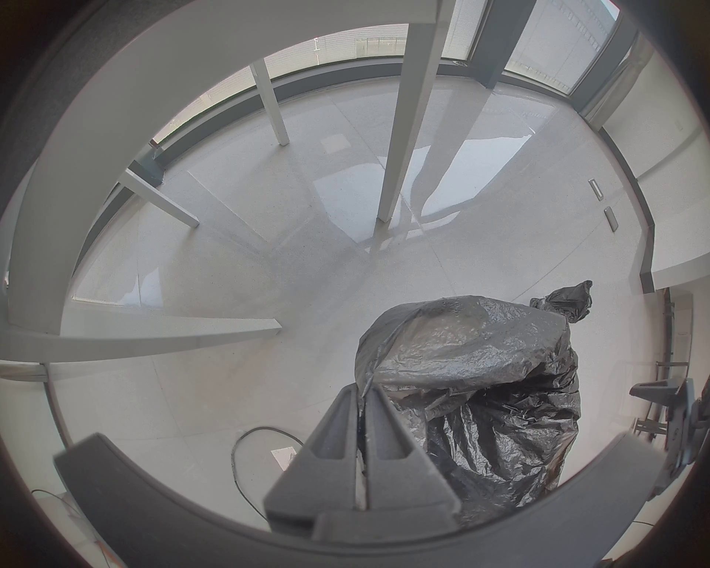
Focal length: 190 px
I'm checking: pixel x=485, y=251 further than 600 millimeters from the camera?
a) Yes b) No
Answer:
b
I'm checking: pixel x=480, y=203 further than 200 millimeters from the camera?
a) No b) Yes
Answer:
b
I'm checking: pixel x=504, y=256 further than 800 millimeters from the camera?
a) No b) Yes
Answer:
a
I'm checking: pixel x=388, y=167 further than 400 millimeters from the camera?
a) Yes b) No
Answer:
b
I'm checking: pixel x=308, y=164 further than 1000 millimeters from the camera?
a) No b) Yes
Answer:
a
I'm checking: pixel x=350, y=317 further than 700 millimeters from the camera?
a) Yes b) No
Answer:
b
